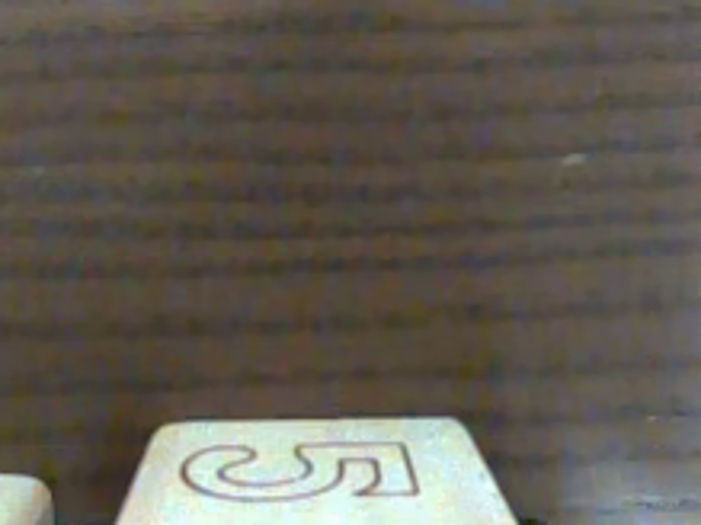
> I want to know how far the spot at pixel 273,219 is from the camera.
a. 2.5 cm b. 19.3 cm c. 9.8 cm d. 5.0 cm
c
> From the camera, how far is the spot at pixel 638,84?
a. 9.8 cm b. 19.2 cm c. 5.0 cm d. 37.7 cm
a
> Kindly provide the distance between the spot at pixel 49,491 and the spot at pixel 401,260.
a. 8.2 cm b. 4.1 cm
b
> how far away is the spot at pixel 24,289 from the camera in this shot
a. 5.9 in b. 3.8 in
b
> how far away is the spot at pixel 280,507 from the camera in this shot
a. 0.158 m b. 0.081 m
b
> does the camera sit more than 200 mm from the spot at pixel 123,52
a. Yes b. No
b
